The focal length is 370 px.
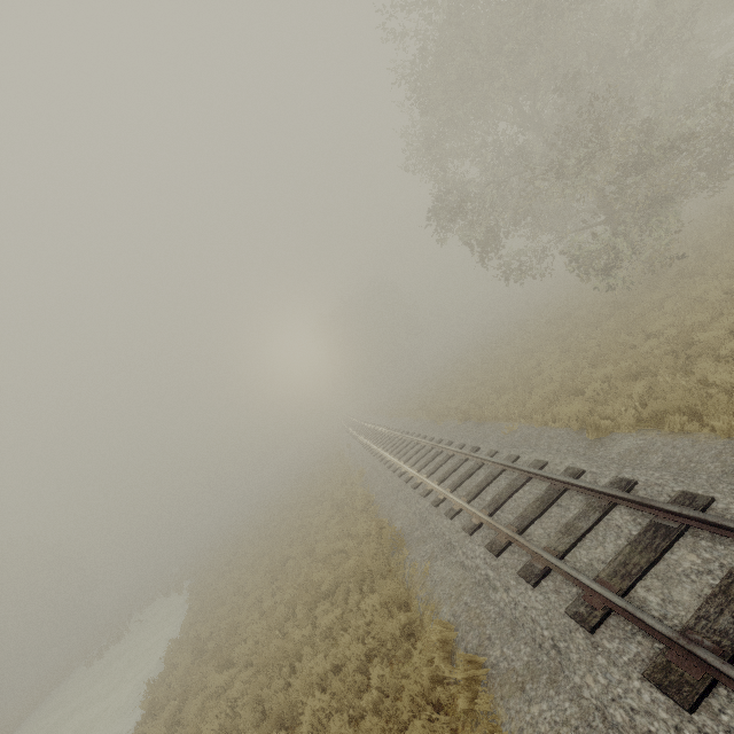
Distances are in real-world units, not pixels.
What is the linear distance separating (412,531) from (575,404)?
18.7 ft

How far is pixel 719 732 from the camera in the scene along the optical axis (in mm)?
3113

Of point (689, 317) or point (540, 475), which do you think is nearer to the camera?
point (540, 475)

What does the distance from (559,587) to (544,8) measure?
19.2 meters

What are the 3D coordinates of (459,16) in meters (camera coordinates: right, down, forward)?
(3.98, -15.12, 15.84)

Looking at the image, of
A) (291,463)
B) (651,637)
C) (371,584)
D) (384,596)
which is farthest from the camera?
(291,463)

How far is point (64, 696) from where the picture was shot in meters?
27.9

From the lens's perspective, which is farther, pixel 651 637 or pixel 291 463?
pixel 291 463

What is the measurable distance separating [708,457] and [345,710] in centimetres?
747

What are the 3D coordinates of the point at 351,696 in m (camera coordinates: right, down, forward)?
(-0.28, 6.01, 6.69)

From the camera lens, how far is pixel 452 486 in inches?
429

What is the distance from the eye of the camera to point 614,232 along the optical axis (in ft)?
52.9

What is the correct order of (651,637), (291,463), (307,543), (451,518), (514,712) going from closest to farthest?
1. (651,637)
2. (514,712)
3. (451,518)
4. (307,543)
5. (291,463)

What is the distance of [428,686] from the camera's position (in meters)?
5.96

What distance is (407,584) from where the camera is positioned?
29.5 feet

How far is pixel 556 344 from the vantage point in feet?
59.8

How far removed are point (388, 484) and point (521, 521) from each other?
933 cm

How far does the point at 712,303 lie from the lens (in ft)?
32.9

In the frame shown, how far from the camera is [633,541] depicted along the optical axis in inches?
204
